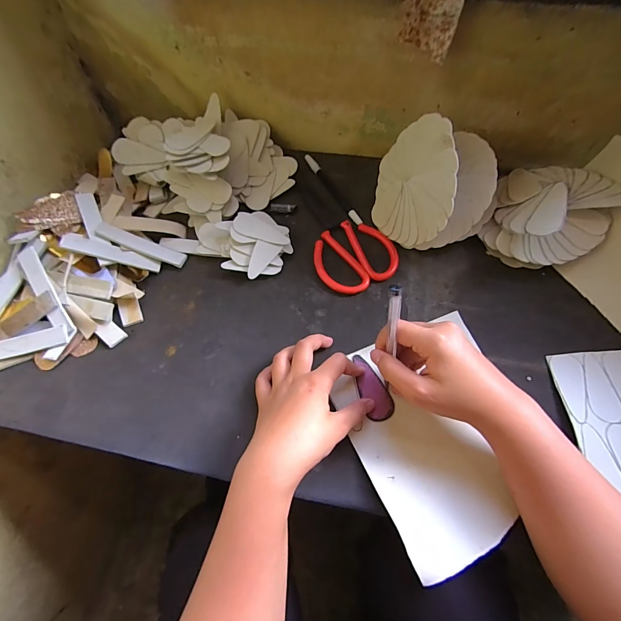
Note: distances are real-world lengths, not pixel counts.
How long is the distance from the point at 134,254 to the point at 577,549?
1.655 feet

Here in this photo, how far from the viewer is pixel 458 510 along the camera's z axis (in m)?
0.290

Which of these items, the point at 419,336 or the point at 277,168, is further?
the point at 277,168

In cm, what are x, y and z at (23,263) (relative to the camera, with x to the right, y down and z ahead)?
(-32.2, -5.3, 37.6)

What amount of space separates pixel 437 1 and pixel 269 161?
9.76 inches

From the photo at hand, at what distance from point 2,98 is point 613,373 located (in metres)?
0.716

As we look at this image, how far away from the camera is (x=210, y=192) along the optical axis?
42.9 centimetres

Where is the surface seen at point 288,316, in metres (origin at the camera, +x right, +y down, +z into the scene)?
(-0.025, 0.007, 0.389)

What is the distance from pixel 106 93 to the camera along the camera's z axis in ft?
1.605

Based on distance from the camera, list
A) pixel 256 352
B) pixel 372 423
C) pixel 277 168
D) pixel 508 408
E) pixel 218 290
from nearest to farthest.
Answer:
pixel 508 408 < pixel 372 423 < pixel 256 352 < pixel 218 290 < pixel 277 168

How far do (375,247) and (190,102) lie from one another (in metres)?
0.336

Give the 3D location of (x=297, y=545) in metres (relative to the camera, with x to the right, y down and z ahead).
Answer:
(-0.025, 0.465, 0.664)

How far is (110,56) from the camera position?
17.41 inches

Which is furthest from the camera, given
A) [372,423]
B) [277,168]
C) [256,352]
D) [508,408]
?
[277,168]

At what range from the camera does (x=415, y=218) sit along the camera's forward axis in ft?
1.254

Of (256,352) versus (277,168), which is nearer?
(256,352)

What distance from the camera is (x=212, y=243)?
1.386 ft

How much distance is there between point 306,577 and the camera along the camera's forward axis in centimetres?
64.2

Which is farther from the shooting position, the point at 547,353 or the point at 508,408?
the point at 547,353

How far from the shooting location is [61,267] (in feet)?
1.291

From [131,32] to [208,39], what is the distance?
0.100 m

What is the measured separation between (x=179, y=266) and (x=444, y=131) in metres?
0.333

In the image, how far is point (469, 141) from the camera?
0.380 meters
